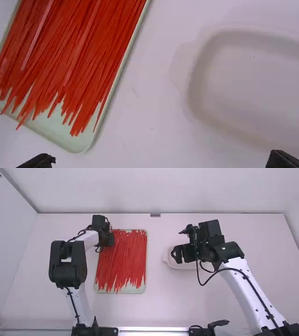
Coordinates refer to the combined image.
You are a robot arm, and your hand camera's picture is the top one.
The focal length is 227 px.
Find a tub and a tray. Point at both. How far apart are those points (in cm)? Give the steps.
Tub: at (205, 45), depth ≈ 28.9 cm
Tray: at (61, 134), depth ≈ 37.1 cm
Offset in the image plane ≈ 25.8 cm
Depth offset = 37.1 − 28.9 = 8.2 cm
Distance = √(offset in the image plane² + depth offset²) = √(25.8² + 8.2²) = 27.1 cm
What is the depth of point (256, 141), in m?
0.287
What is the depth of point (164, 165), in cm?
31.7
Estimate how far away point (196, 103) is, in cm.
31.5
